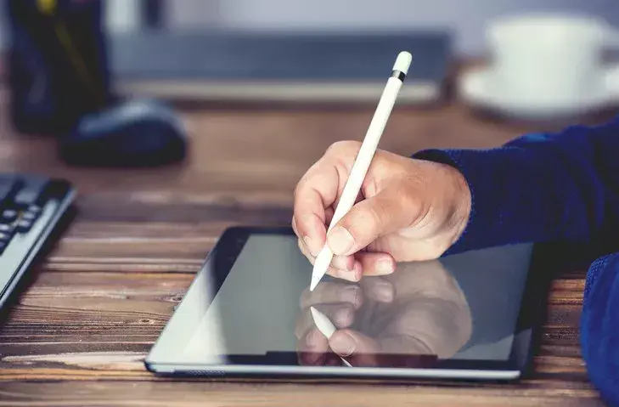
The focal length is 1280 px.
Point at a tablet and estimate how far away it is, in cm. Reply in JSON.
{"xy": [366, 312], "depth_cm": 75.2}
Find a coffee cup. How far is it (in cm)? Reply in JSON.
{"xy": [551, 57], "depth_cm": 116.6}
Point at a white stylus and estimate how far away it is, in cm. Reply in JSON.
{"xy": [364, 159], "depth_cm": 80.3}
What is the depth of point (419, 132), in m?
1.137
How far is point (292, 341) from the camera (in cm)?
71.9
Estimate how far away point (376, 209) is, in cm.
76.8
